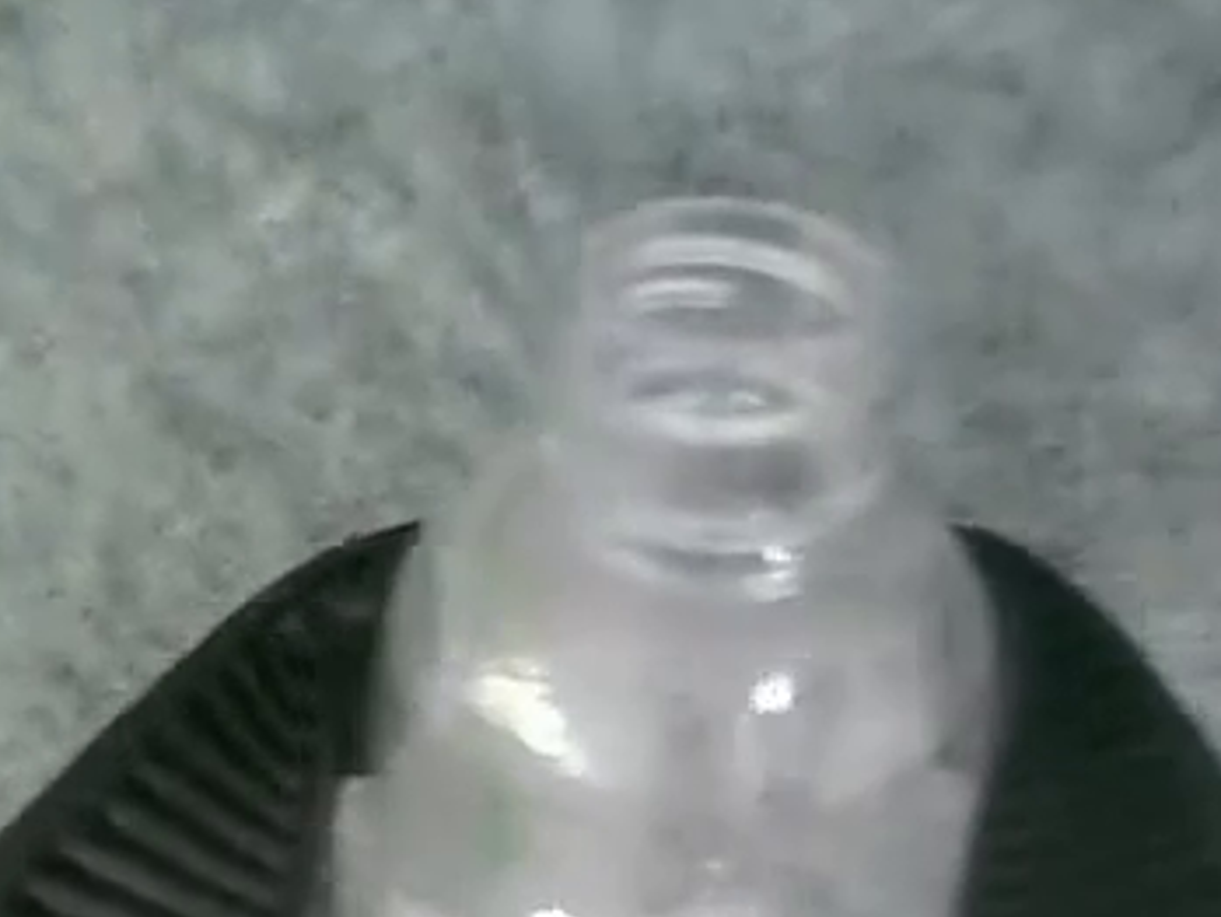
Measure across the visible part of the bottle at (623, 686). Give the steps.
Physical size ~ 4.4 cm
Edge pixels: (382, 661), (991, 726)
Size in pixels = sqrt((991 - 382)**2 + (726 - 661)**2) = 612 px
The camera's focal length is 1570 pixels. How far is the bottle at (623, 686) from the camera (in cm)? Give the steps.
Distance from the camera = focal length * physical size / size in pixels = 1570 * 4.4 / 612 = 11.3 cm
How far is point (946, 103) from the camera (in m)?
0.110
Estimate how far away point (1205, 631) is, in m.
0.129
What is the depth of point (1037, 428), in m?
0.122
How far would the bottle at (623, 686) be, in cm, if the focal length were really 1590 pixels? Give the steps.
Distance from the camera = focal length * physical size / size in pixels = 1590 * 4.4 / 612 = 11.4 cm
